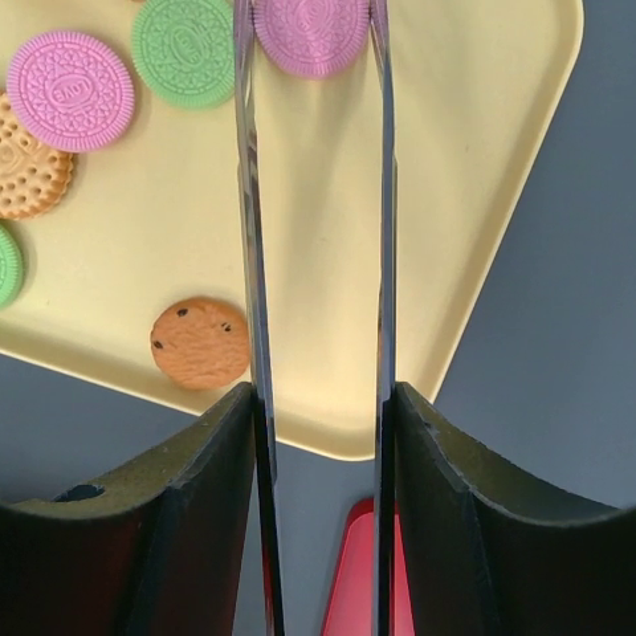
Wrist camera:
The orange cookie at <199, 337> is where the pink cookie at <69, 86> has to end up. Which way does it move, left or right?
A) left
B) right
Answer: B) right
Is the yellow tray at <143, 235> offset to the left relative to the end effector?
A) Yes
B) No
Answer: A) Yes
What vertical direction in the picture is the orange cookie at <199, 337> from the yellow tray at <143, 235>, up or down?
A) down
B) up
Answer: A) down
I need the image direction: is the pink cookie at <69, 86> up or down from the yellow tray at <143, 235> in this shot?
A) down
B) up
Answer: B) up
